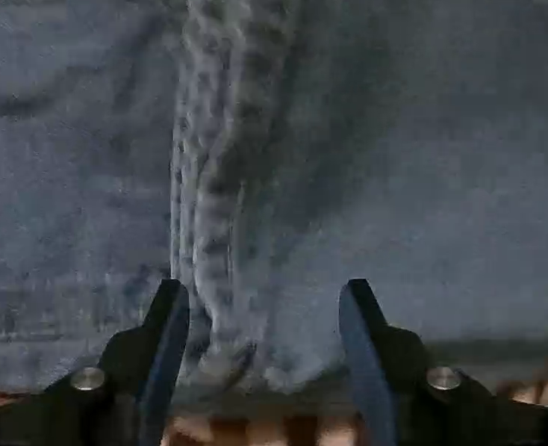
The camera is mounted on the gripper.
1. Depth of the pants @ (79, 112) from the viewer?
14.2 cm
